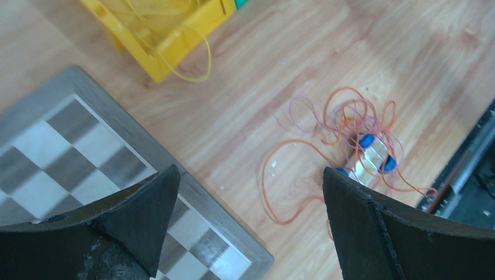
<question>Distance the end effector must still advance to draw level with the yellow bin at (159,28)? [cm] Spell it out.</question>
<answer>Eighteen centimetres</answer>
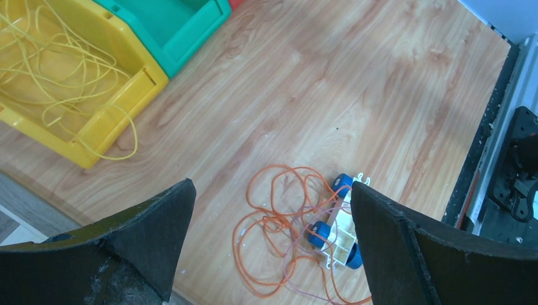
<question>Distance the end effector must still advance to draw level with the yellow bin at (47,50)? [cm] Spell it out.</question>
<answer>Nineteen centimetres</answer>
